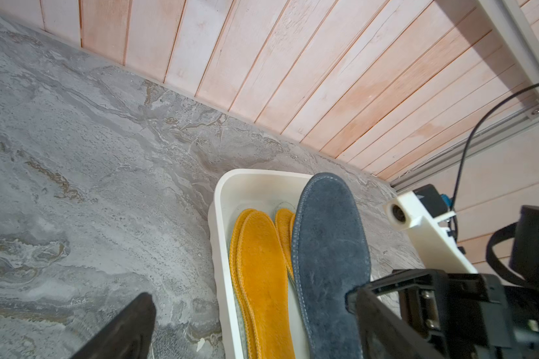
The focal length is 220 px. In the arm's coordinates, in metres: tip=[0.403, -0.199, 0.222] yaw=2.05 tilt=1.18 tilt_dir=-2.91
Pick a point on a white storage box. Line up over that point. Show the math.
White storage box: at (258, 189)
Going straight down, the gripper lands at: (159, 331)
Error right in the picture ≈ 0.098 m
Error up in the picture ≈ 0.179 m
Picture right, in the arm's axes = (cos(yaw), sin(yaw)) = (cos(2.05), sin(2.05)) = (-0.461, 0.887)
Picture up, in the arm's axes = (-sin(yaw), cos(yaw)) = (-0.887, -0.461)
Move = error right × picture right + error up × picture up = 0.098 × (-0.461, 0.887) + 0.179 × (-0.887, -0.461) = (-0.204, 0.004) m
Target = tip + move = (0.403, -0.199) + (-0.204, 0.004) = (0.199, -0.195) m
Distance to move = √((-0.204)² + 0.004²) = 0.204 m
Lined up already (within 0.02 m)? 0.204 ≥ 0.02, so no
